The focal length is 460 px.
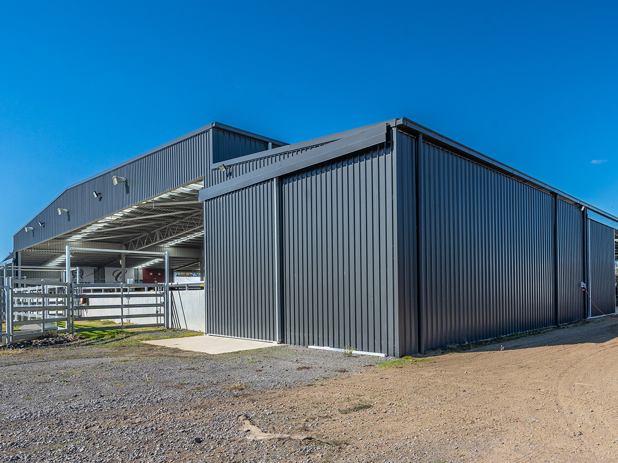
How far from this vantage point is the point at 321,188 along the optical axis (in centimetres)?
1062

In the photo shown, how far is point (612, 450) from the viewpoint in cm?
414

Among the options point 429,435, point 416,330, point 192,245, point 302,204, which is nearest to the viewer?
point 429,435

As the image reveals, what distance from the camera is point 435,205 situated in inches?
401

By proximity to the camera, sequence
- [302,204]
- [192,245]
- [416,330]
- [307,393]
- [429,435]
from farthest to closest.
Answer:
[192,245]
[302,204]
[416,330]
[307,393]
[429,435]

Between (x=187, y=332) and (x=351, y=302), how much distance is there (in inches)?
297

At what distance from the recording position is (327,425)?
4.85 meters

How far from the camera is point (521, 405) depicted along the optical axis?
5.61 metres

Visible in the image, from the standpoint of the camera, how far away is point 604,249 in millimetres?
20823

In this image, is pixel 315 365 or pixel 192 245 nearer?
pixel 315 365

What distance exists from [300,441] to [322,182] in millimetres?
6959

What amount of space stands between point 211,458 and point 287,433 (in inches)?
35.1

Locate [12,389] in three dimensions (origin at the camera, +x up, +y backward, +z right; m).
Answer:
(-2.29, -6.74, -4.32)

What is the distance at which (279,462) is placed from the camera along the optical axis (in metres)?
3.92

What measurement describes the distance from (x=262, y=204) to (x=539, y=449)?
30.1 feet

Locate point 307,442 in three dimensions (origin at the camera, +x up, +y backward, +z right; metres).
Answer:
(-1.99, -4.36, -0.02)

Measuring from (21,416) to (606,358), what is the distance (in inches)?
385

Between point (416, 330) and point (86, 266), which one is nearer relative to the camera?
point (416, 330)

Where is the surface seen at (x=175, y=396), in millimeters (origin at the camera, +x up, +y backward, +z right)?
(-2187, -6122, -1765)

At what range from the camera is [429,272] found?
32.1 feet

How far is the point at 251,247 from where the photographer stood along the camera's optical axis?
41.4 ft

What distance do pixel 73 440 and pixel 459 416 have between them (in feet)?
13.2

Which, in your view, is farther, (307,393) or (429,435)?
(307,393)
